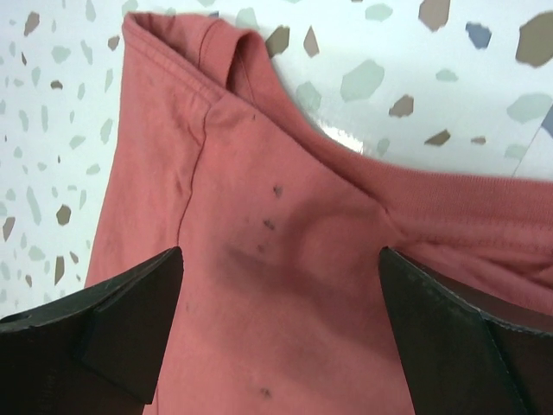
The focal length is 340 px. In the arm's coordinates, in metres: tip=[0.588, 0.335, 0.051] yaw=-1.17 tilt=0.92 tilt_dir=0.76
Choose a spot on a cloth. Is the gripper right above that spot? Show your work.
Cloth: at (281, 216)
Going straight down, the gripper lands at: (294, 249)
Error right in the image ≈ -0.005 m
Error up in the image ≈ 0.015 m
Image right, in the arm's axes = (cos(yaw), sin(yaw)) = (cos(-1.17), sin(-1.17)) = (0.390, -0.921)
Image up, in the arm's axes = (-sin(yaw), cos(yaw)) = (0.921, 0.390)
Move = error right × image right + error up × image up = -0.005 × (0.390, -0.921) + 0.015 × (0.921, 0.390) = (0.012, 0.010) m
New position = tip + move = (0.588, 0.335) + (0.012, 0.010) = (0.600, 0.345) m
Distance to move = √(0.012² + 0.010²) = 0.016 m
Lined up (within 0.02 m)? 0.016 < 0.02, so yes
